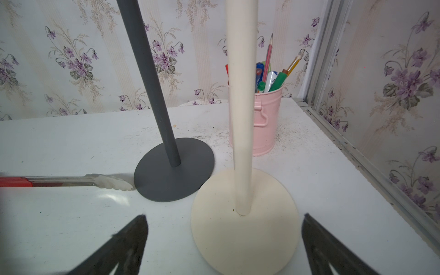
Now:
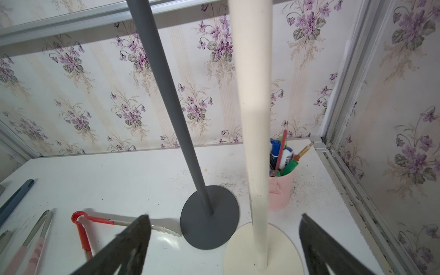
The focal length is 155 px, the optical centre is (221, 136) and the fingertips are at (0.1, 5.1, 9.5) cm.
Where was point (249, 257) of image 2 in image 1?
[227, 203]
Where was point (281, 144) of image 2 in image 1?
[264, 65]
